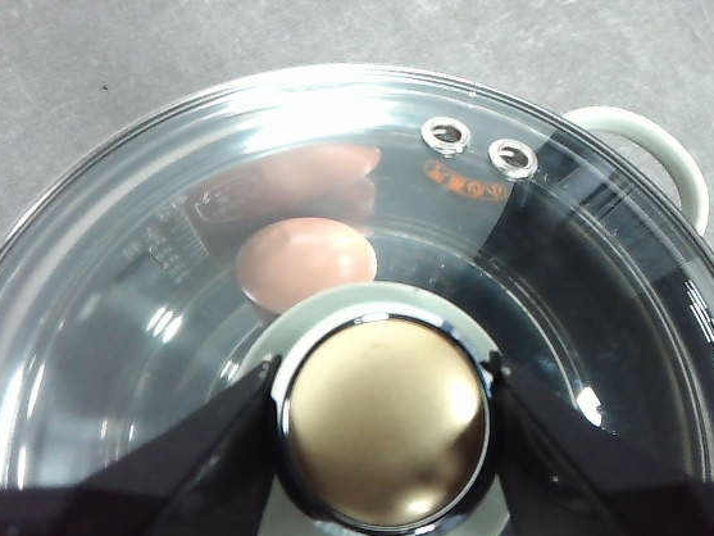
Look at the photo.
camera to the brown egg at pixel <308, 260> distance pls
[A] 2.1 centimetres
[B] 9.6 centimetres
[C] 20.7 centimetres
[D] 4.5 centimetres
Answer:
[C]
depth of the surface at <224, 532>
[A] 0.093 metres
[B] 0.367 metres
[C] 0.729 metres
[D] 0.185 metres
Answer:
[A]
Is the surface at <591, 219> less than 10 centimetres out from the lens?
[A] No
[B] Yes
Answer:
[A]
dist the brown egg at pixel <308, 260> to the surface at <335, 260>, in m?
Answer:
0.010 metres.
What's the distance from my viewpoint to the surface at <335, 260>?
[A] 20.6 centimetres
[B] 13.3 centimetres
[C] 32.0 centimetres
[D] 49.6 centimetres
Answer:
[A]
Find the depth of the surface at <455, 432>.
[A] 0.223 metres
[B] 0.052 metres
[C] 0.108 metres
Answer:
[C]
